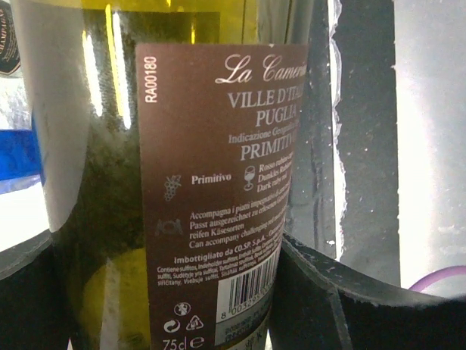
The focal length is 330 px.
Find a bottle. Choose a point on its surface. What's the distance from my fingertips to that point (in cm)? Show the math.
Where the fingertips would meet: pixel (174, 222), depth ≈ 14.9 cm
Bottle: pixel (166, 79), depth ≈ 5.8 cm
Forward = object depth − fingertip depth = 5.8 − 14.9 = -9.1 cm
Right of the fingertips ≈ 0.2 cm
Down from the fingertips ≈ -3.6 cm
Total distance = √(forward² + right² + down²) = √((-9.1)² + 0.2² + (-3.6)²) = 9.8 cm
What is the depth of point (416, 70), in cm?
29.0
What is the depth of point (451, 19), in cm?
27.9
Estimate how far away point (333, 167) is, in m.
0.32
